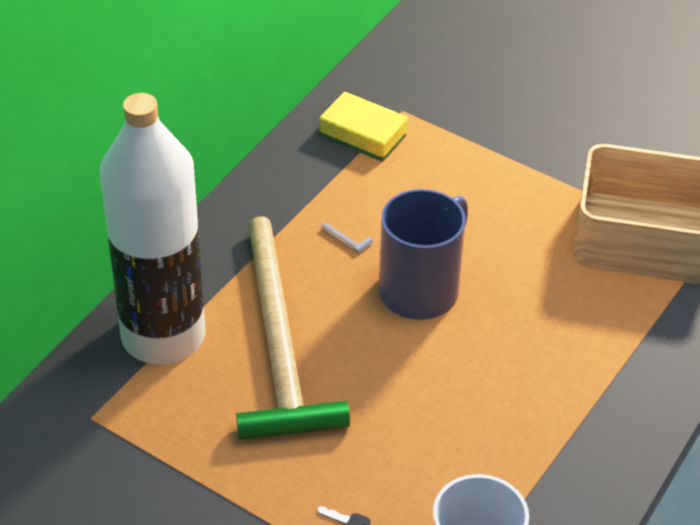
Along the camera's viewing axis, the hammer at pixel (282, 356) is 1.63 metres out.
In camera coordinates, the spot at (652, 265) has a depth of 1.74 metres.
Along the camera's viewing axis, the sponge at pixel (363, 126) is 1.87 metres out.
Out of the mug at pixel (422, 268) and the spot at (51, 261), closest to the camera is the mug at pixel (422, 268).
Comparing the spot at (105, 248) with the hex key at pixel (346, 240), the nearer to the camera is the hex key at pixel (346, 240).
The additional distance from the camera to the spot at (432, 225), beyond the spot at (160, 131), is 0.24 metres.
